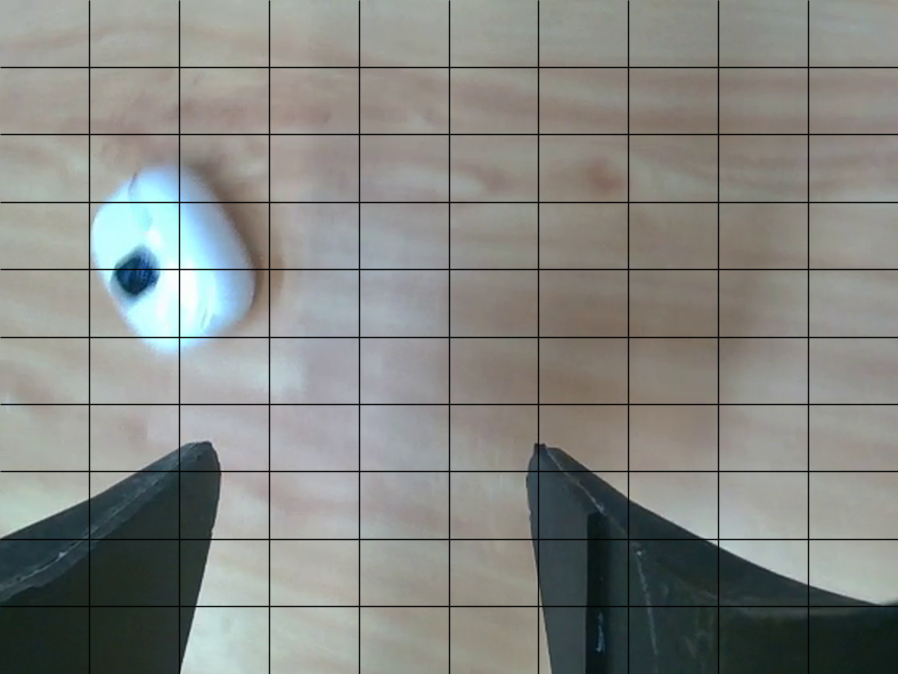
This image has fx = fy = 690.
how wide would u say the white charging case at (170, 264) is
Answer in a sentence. The real-world width of the white charging case at (170, 264) is close to 4.4 centimetres.
